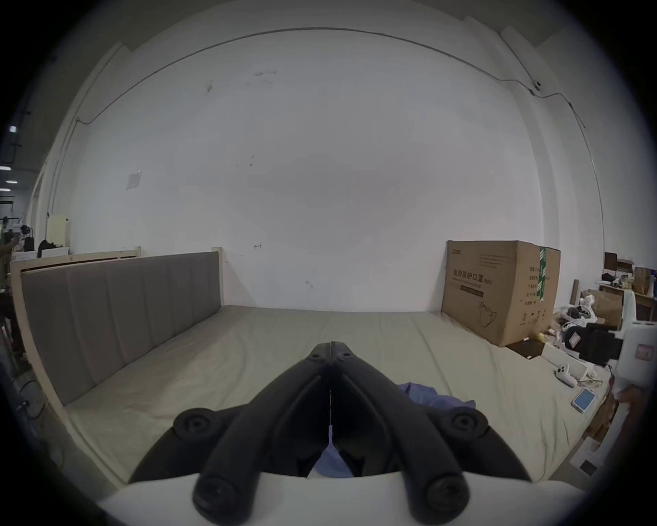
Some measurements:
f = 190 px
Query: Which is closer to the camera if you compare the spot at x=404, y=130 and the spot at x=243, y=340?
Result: the spot at x=243, y=340
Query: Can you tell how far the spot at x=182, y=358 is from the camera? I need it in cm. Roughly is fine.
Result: around 52 cm
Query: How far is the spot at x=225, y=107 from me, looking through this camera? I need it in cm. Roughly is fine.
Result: around 107 cm
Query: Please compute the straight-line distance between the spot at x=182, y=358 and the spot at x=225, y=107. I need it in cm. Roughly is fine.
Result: around 171 cm
